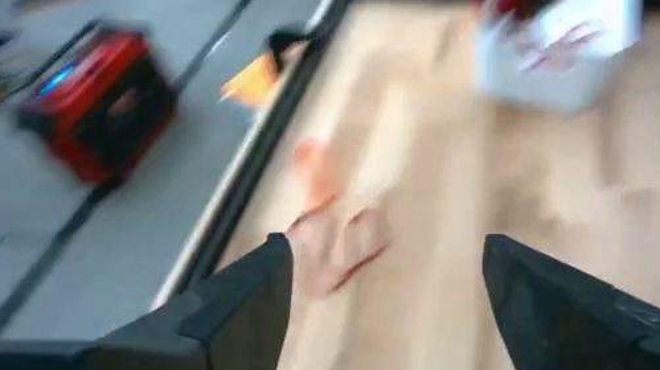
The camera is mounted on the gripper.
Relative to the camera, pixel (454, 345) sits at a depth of 0.320m.
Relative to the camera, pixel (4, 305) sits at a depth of 1.428m.
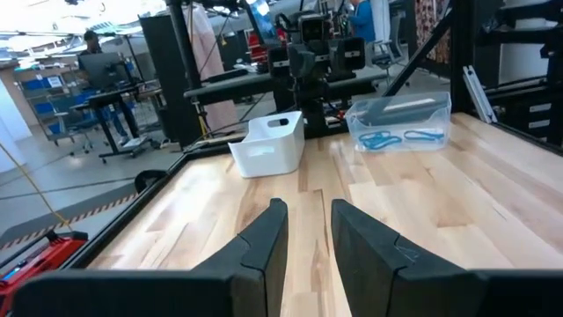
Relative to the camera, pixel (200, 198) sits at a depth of 0.559m.
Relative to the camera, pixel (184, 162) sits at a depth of 0.771m.
